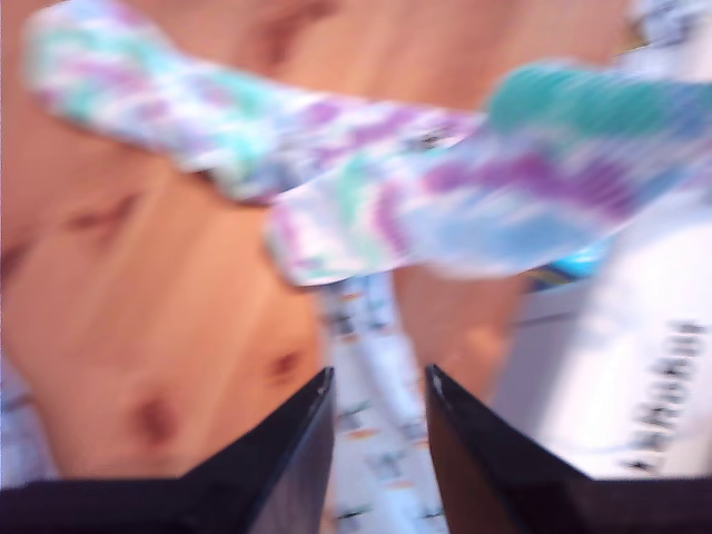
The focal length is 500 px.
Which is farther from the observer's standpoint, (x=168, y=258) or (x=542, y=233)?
(x=168, y=258)

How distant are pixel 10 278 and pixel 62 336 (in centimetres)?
5.0

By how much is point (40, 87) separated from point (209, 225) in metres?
0.143

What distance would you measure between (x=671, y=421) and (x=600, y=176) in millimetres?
224

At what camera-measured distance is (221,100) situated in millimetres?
319

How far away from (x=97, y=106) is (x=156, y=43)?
57 mm

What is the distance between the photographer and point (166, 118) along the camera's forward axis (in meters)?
0.326

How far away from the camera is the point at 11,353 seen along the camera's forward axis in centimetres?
31.7

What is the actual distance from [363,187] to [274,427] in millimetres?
244

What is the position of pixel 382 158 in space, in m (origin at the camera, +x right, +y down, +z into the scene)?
(0.012, -0.075, 0.330)

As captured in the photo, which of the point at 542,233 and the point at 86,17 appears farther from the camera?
the point at 86,17

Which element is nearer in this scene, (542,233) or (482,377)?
(542,233)

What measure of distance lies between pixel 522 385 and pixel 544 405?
2.0 cm

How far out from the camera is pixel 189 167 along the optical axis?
335 mm

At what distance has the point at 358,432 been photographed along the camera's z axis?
32.8cm

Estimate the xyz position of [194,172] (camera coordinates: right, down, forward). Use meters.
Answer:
(-0.113, -0.067, 0.335)

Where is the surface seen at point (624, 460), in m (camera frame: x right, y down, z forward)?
(0.174, 0.124, 0.337)

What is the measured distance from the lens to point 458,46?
0.355 m

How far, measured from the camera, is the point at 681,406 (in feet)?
1.112

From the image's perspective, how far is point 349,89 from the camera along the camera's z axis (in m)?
0.346

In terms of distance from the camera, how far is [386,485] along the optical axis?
32.2 cm
